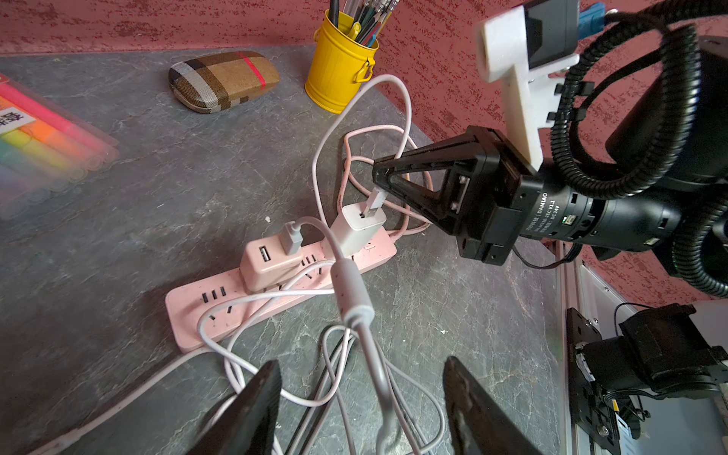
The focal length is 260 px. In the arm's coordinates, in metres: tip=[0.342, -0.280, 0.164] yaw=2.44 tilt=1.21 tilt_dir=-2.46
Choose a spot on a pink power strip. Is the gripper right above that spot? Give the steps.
Pink power strip: at (188, 300)
Going straight down, the gripper lands at: (361, 370)
Error right in the image ~ -0.084 m
Error up in the image ~ 0.060 m
Image right, in the arm's axes = (cos(yaw), sin(yaw)) = (cos(2.44), sin(2.44)) = (-0.764, 0.645)
Image up, in the arm's axes = (-sin(yaw), cos(yaw)) = (-0.645, -0.764)
Move = error right * image right + error up * image up = -0.084 * (-0.764, 0.645) + 0.060 * (-0.645, -0.764) = (0.025, -0.100) m
New position = tip + move = (0.342, -0.280) + (0.025, -0.100) = (0.367, -0.380) m
Length of the move = sqrt(0.025**2 + (-0.100)**2) = 0.103 m
Lined up (within 0.02 m)? 0.103 >= 0.02, so no
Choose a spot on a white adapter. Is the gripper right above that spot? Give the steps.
White adapter: at (355, 228)
Going straight down, the gripper lands at: (361, 370)
Error right in the image ~ 0.024 m, ignoring height (the point only appears left of the landing spot because of the viewpoint)
Error up in the image ~ 0.119 m
Image right, in the arm's axes = (cos(yaw), sin(yaw)) = (cos(2.44), sin(2.44)) = (-0.764, 0.645)
Image up, in the arm's axes = (-sin(yaw), cos(yaw)) = (-0.645, -0.764)
Move = error right * image right + error up * image up = 0.024 * (-0.764, 0.645) + 0.119 * (-0.645, -0.764) = (-0.095, -0.075) m
New position = tip + move = (0.342, -0.280) + (-0.095, -0.075) = (0.247, -0.355) m
Length of the move = sqrt((-0.095)**2 + (-0.075)**2) = 0.121 m
Lined up (within 0.02 m)? 0.121 >= 0.02, so no
